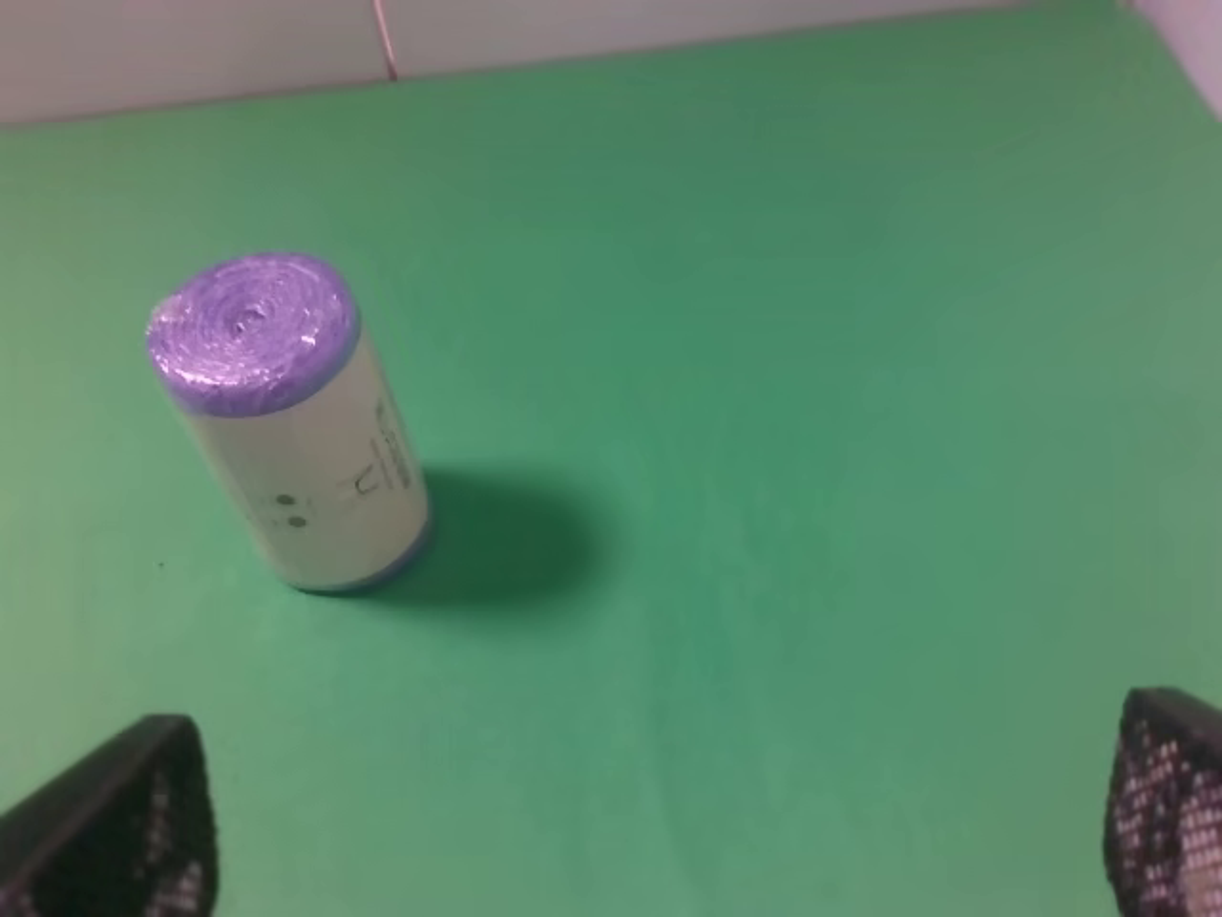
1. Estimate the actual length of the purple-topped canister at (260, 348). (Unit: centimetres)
About 12.5 cm
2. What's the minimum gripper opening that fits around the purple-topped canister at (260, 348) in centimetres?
About 6.1 cm
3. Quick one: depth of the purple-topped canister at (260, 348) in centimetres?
About 35.1 cm
